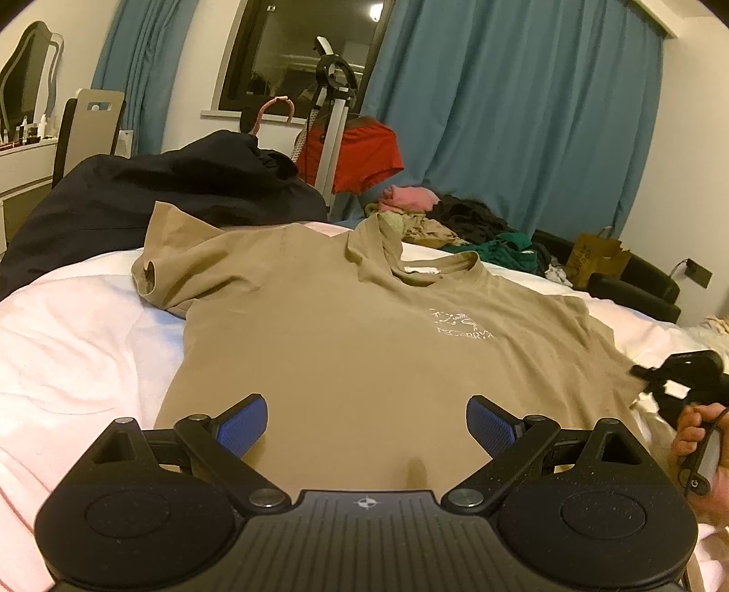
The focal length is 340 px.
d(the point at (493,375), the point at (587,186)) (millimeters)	1797
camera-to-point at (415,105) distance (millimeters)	1241
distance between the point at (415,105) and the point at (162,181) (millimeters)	1244
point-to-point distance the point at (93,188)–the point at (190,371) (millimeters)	304
